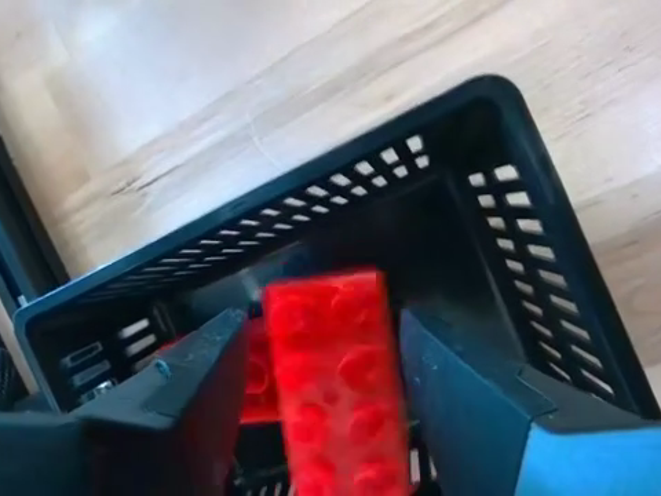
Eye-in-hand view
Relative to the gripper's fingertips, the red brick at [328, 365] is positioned 0.0 cm left, 1.1 cm down and 0.1 cm forward.
